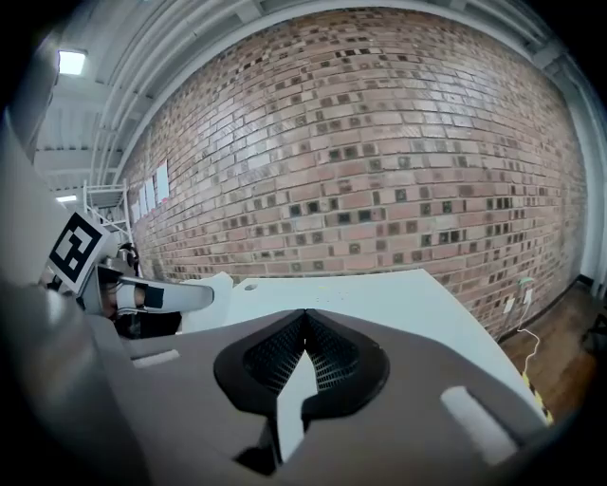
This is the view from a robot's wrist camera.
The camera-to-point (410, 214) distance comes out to 45.5 cm.
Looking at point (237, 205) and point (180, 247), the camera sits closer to point (237, 205).
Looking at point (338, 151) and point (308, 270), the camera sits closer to point (338, 151).
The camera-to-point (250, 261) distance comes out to 67.3 cm.
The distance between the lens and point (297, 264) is 61.0 cm.
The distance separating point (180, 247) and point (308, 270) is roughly 93.5 cm.
